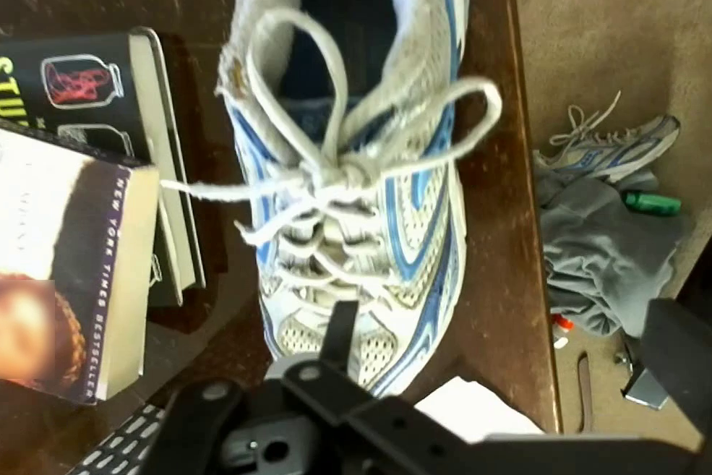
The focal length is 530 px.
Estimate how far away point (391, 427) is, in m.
0.09
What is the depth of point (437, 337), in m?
0.27
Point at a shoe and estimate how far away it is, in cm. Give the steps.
Position in the image: (599, 157)
Edge pixels: (568, 111), (640, 167)
Span in the image = √((640 − 568)² + (167 − 111)²) = 91 px
Actual span ≈ 16.6 cm
Depth = focal length × actual span ÷ span in the image = 530 × 16.6 ÷ 91 = 96.7 cm
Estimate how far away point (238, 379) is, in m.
0.34
